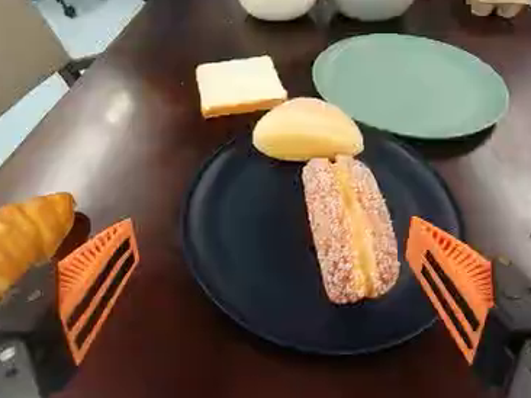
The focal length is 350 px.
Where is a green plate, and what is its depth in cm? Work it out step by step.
Pixel: (408, 86)
Opposite edges: (315, 62), (505, 109)
Apparent size = sqrt((505 - 315)^2 + (109 - 62)^2) = 196 px
True size: about 25.3 cm
Distance = focal length * true size / apparent size = 350 * 25.3 / 196 = 45.2 cm
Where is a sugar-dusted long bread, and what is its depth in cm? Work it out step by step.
Pixel: (350, 218)
Opposite edges: (336, 158), (368, 297)
Apparent size = sqrt((368 - 336)^2 + (297 - 158)^2) = 143 px
True size: about 11.6 cm
Distance = focal length * true size / apparent size = 350 * 11.6 / 143 = 28.4 cm
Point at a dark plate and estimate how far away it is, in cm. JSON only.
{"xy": [250, 254], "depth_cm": 29.9}
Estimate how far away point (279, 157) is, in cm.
36.8
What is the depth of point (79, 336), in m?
0.128
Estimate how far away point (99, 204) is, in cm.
34.7
